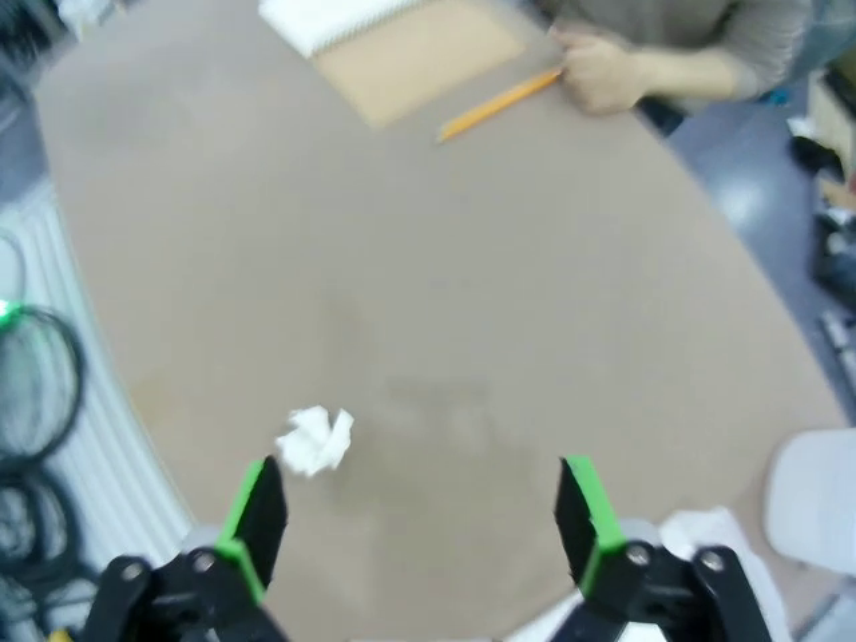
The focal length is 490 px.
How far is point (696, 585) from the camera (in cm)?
7.8
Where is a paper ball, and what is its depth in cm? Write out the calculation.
Location: (316, 440)
Edge pixels: (307, 477), (319, 405)
Apparent size = √((319 - 307)² + (477 - 405)²) = 73 px
Real size ≈ 5.8 cm
Depth = focal length · real size / apparent size = 490 · 5.8 / 73 = 38.9 cm
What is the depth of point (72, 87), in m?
0.472
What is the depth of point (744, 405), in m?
0.401
